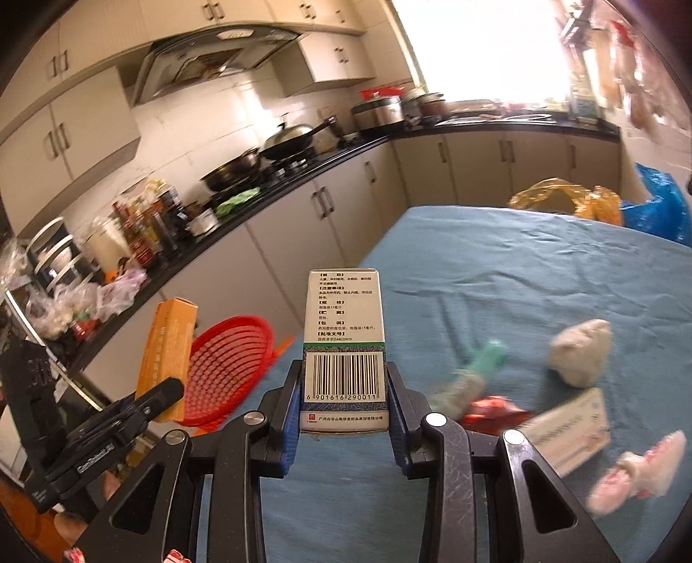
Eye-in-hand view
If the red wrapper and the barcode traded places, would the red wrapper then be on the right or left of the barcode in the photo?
left
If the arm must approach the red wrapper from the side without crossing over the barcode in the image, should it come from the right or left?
right
